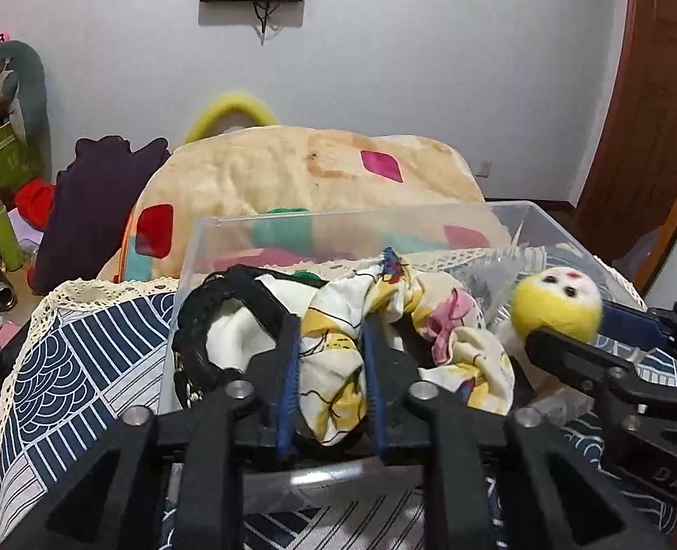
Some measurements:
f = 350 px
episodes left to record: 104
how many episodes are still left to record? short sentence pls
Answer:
There are 104 episodes left to record.
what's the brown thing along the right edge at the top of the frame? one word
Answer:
Door
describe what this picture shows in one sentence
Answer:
Black gripper jaws are at a clear plastic box of fabric hair accessories on a patterned cloth, with a second gripper by a yellow and white fuzzy ball at the right and a colorful blanket behind.
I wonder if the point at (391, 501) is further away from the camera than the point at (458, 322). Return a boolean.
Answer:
true
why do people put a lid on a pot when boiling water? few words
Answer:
To trap heat, boiling faster
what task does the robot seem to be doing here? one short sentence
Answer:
It seems to be moving soft fabric items into or out of a container with its grippers.
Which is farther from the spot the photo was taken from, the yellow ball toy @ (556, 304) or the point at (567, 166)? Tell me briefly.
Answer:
Farther: the point at (567, 166)
